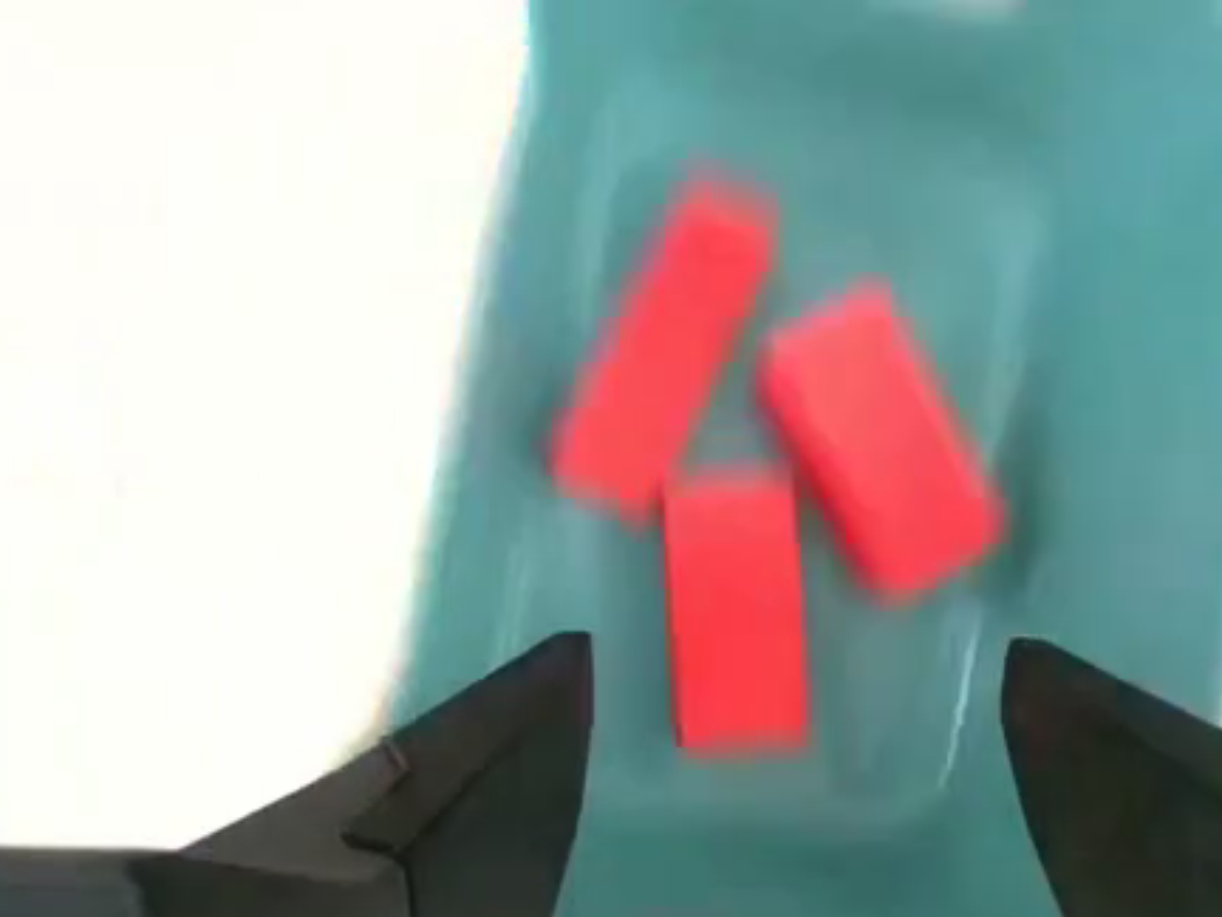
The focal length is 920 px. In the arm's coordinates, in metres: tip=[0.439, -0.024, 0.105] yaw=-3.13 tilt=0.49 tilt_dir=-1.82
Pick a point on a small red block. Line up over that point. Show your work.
Small red block: at (731, 519)
Where the gripper would land: (707, 657)
Error right in the image: about 0.004 m
Error up in the image: about 0.030 m
Image right, in the arm's axes = (cos(yaw), sin(yaw)) = (cos(-3.13), sin(-3.13)) = (-1.000, -0.012)
Image up, in the arm's axes = (-sin(yaw), cos(yaw)) = (0.012, -1.000)
Move = error right * image right + error up * image up = 0.004 * (-1.000, -0.012) + 0.030 * (0.012, -1.000) = (-0.004, -0.030) m
New position = tip + move = (0.439, -0.024) + (-0.004, -0.030) = (0.435, -0.054) m
Length of the move = sqrt((-0.004)^2 + (-0.030)^2) = 0.030 m
Lined up before the move (within 0.02 m)? 0.030 >= 0.02, so no
